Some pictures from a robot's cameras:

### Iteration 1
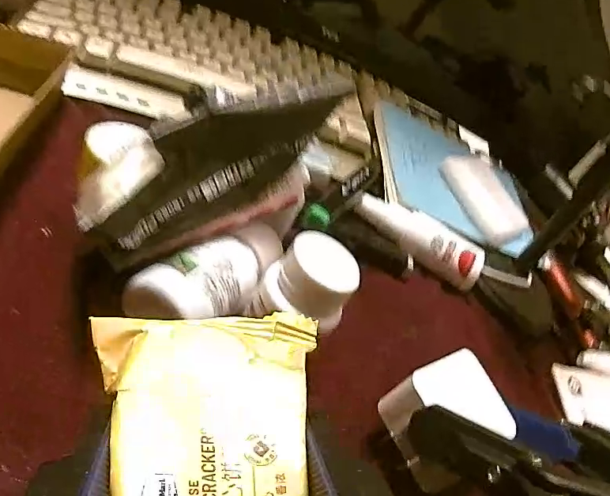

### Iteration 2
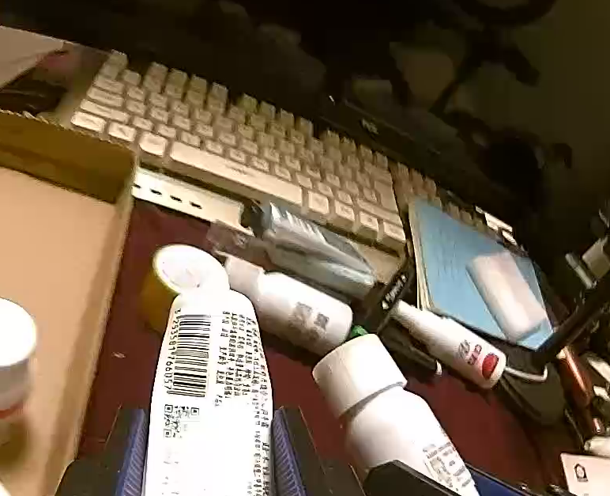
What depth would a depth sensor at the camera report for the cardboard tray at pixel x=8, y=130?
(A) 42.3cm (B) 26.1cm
B
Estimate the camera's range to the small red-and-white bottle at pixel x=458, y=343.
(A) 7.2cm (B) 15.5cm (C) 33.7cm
C
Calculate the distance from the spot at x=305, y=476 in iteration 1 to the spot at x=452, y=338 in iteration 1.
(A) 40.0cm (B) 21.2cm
B
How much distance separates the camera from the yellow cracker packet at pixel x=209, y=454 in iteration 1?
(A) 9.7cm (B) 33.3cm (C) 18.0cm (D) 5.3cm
A
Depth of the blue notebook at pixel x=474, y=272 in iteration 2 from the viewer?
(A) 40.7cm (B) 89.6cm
A
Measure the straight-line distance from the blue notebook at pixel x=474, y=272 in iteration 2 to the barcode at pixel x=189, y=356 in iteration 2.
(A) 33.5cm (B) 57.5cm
A
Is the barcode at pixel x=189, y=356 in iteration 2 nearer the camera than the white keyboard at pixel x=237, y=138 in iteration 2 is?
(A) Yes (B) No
A
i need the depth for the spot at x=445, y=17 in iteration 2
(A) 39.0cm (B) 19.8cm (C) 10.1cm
A
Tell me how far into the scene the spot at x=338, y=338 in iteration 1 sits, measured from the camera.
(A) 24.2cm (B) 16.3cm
A
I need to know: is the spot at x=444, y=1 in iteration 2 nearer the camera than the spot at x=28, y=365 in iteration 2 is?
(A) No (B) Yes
A
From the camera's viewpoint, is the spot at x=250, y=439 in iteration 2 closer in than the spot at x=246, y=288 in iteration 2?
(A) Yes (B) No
A
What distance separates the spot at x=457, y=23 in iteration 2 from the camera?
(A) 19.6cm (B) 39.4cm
B
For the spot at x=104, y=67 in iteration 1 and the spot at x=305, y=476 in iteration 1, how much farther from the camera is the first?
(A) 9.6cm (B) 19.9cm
B
